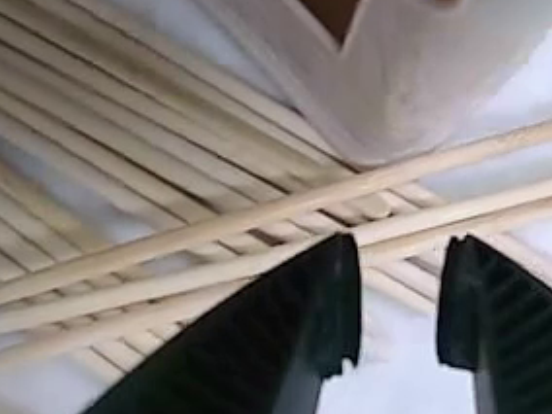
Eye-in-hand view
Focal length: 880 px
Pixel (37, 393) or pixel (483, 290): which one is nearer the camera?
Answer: Pixel (483, 290).
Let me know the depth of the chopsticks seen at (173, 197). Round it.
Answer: 9 inches.
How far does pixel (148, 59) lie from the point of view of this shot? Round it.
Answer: 9 inches.
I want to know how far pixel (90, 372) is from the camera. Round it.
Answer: 9 inches.
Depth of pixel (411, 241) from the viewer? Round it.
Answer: 9 inches.
